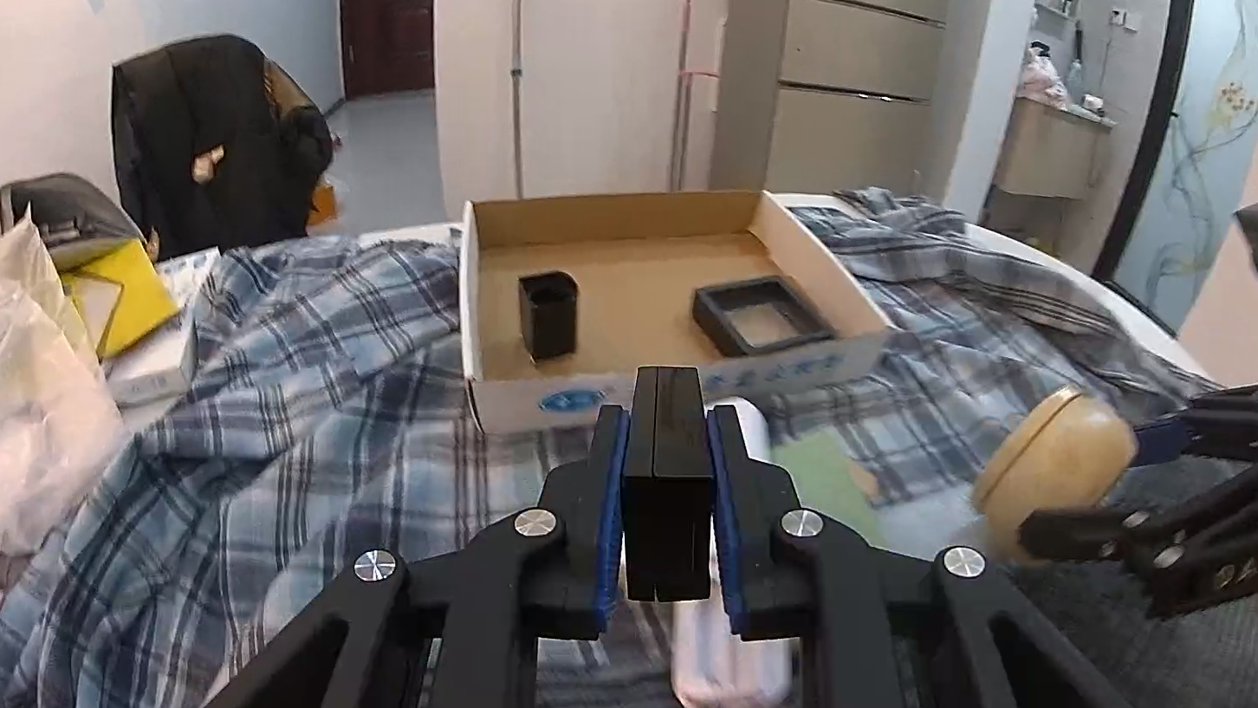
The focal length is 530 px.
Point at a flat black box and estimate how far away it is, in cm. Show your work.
Pixel: (666, 503)
Endpoints: (621, 484), (715, 484)
Size in the image = 715 − 621 = 94 px
Physical size ≈ 1.6 cm
Distance = focal length × physical size / size in the image = 530 × 1.6 / 94 = 9.0 cm
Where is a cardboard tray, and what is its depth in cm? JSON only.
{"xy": [494, 304], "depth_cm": 33.5}
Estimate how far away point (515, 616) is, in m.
0.054
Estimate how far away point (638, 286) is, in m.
0.371
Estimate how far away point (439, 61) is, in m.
1.470
